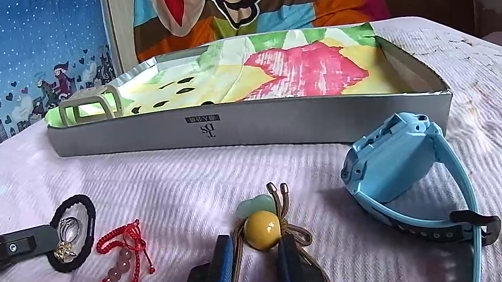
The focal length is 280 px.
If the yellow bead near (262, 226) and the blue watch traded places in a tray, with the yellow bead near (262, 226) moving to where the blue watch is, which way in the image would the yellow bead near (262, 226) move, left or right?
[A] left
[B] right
[B]

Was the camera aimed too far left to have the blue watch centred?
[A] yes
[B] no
[A]

